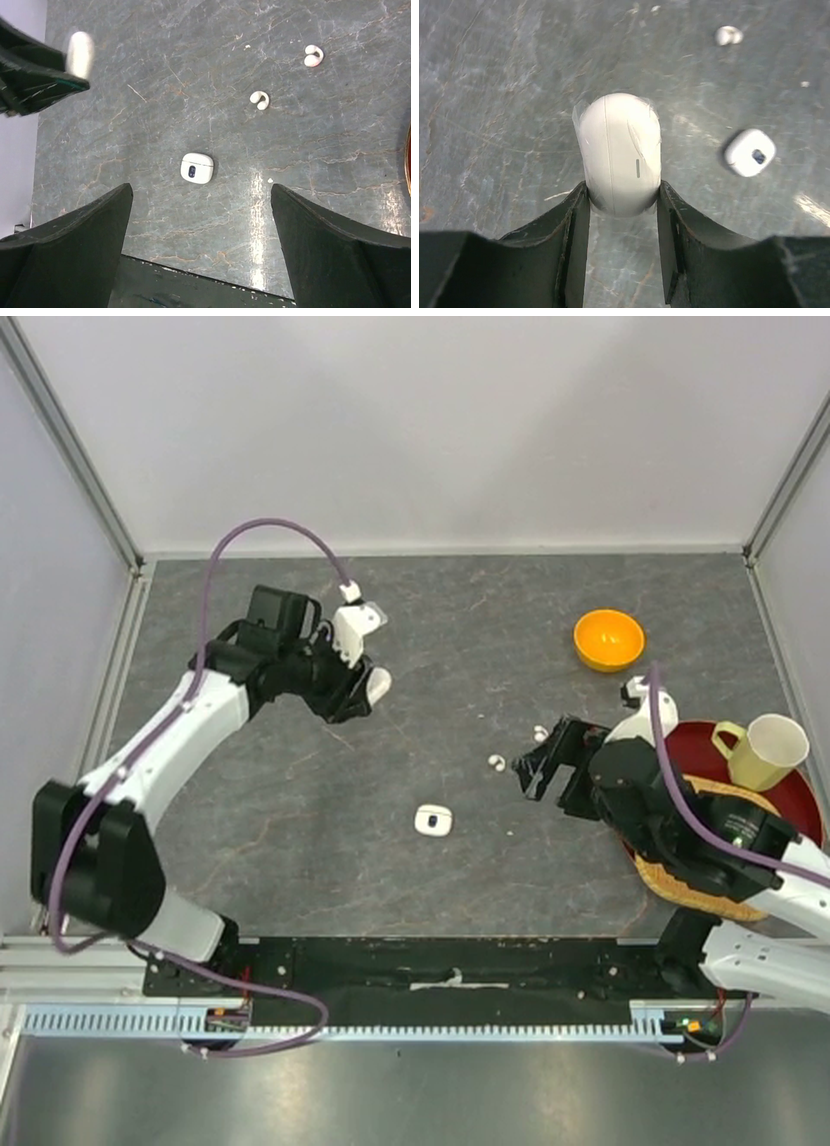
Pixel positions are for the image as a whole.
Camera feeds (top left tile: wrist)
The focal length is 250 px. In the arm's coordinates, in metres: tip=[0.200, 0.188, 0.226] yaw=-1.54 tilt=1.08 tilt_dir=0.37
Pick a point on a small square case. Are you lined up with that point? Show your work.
Small square case: pixel (197, 167)
Going straight down, the gripper lands at: (288, 185)
Offset right in the image ≈ -0.126 m
Offset up in the image ≈ 0.027 m
Image right, in the arm's axes = (cos(yaw), sin(yaw)) = (cos(-1.54), sin(-1.54)) = (0.031, -1.000)
Image up, in the arm's axes = (-sin(yaw), cos(yaw)) = (1.000, 0.031)
Move = offset right × image right + offset up × image up = -0.126 × (0.031, -1.000) + 0.027 × (1.000, 0.031) = (0.023, 0.127) m
Target = tip + move = (0.200, 0.188) + (0.023, 0.127) = (0.223, 0.315) m
Distance to move = √(0.023² + 0.127²) = 0.129 m
Lined up (within 0.02 m)? 0.129 ≥ 0.02, so no
